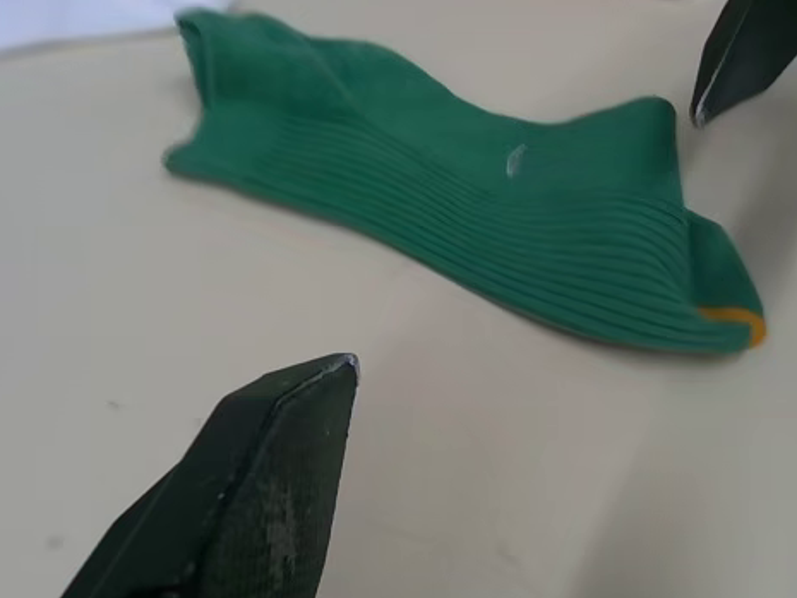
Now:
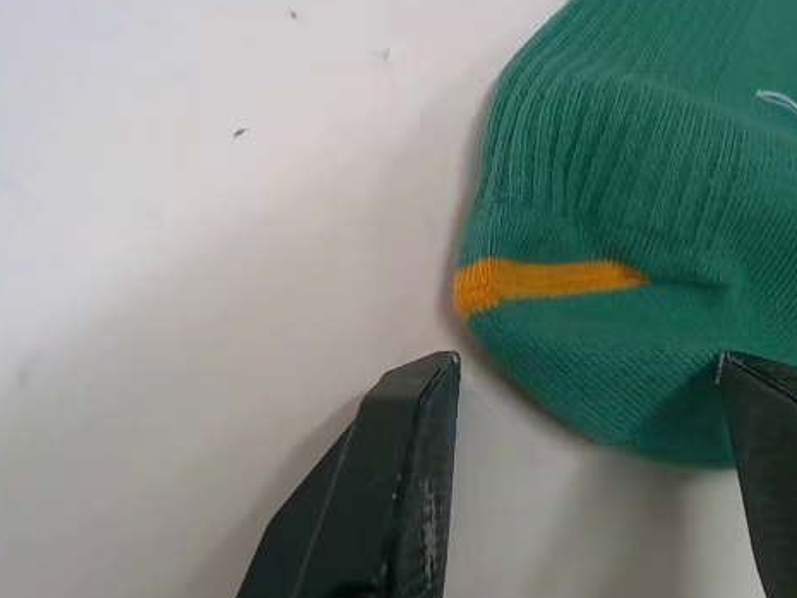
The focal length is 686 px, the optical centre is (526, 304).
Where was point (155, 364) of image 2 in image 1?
out of view
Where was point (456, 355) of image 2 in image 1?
on the gripper
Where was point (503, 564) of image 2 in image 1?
out of view
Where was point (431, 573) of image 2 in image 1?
on the gripper
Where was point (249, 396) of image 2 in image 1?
out of view
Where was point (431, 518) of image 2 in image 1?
on the gripper
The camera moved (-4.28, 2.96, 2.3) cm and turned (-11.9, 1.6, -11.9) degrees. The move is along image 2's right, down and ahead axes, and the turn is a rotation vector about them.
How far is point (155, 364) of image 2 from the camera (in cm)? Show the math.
In image 1: out of view, so can't triangulate
Depth ≈ 8.8 cm
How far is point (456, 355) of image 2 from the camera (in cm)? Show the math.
In image 1: it moves with the camera, so can't triangulate
Depth ≈ 9.6 cm
